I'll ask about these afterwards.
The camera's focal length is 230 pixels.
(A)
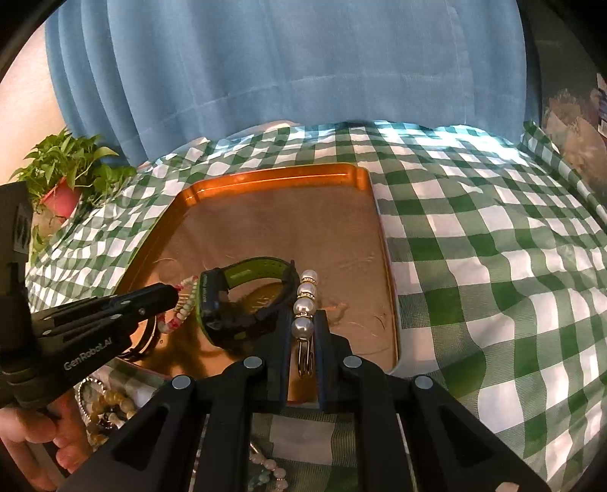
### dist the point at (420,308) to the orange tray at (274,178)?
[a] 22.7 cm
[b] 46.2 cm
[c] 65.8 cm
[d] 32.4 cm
[a] 22.7 cm

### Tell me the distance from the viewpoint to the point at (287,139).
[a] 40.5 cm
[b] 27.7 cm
[a] 40.5 cm

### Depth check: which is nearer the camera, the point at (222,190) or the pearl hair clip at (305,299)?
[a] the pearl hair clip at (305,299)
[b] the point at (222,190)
[a] the pearl hair clip at (305,299)

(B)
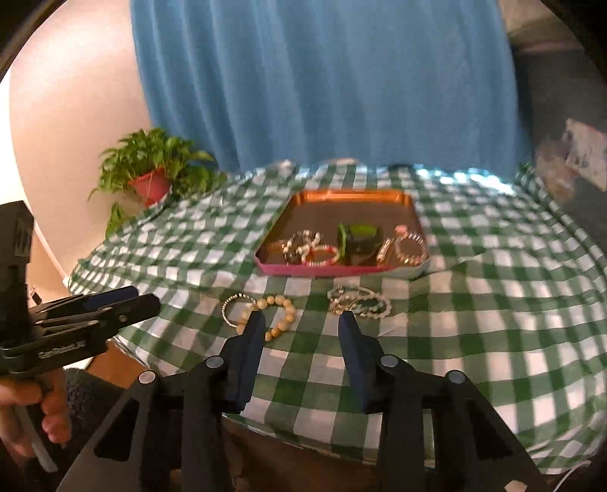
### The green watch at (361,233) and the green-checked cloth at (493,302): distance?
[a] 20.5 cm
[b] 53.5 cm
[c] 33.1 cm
[a] 20.5 cm

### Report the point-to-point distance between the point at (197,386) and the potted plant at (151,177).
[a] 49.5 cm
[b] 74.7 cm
[b] 74.7 cm

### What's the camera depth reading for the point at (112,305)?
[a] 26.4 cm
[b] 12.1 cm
[b] 12.1 cm

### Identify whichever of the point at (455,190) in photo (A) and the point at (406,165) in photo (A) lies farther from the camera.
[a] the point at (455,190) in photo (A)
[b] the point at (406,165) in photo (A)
[b] the point at (406,165) in photo (A)

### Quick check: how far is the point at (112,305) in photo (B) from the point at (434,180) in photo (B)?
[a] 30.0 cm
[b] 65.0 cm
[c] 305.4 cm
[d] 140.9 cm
[b] 65.0 cm

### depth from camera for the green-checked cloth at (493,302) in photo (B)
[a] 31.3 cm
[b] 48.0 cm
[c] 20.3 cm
[c] 20.3 cm

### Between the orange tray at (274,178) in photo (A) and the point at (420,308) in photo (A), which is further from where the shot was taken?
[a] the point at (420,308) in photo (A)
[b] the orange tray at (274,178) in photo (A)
[b] the orange tray at (274,178) in photo (A)

